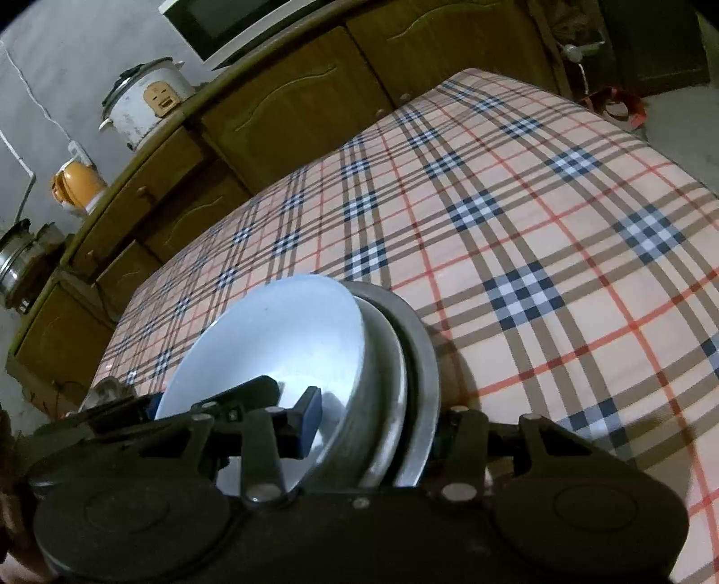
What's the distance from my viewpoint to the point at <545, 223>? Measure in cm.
20.2 centimetres
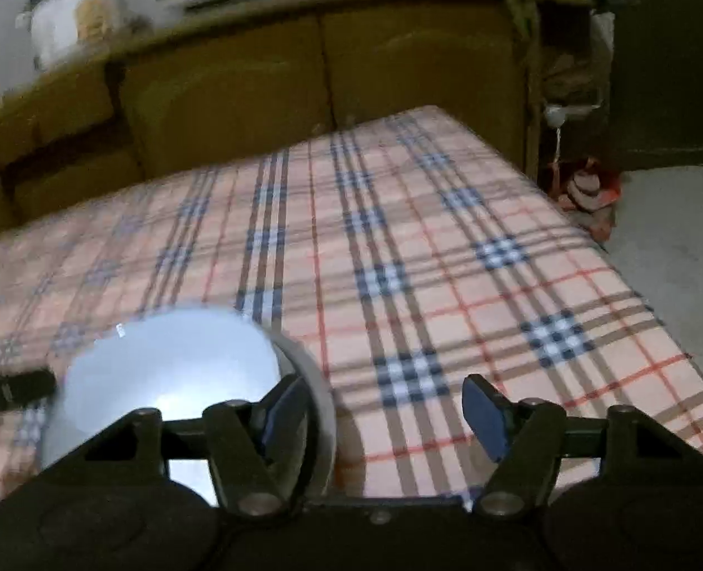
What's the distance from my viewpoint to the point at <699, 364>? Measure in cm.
66.4 centimetres
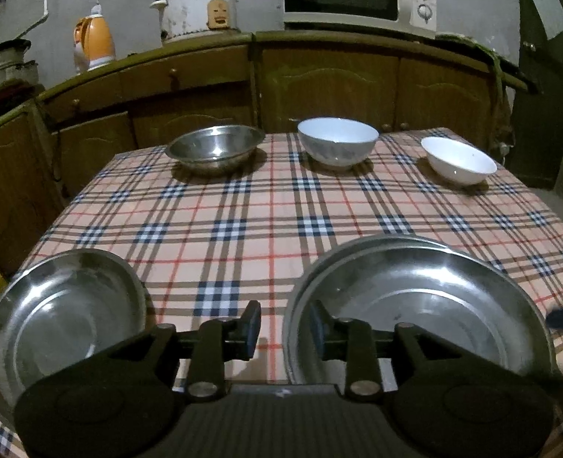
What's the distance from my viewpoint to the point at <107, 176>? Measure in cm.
45.1 centimetres
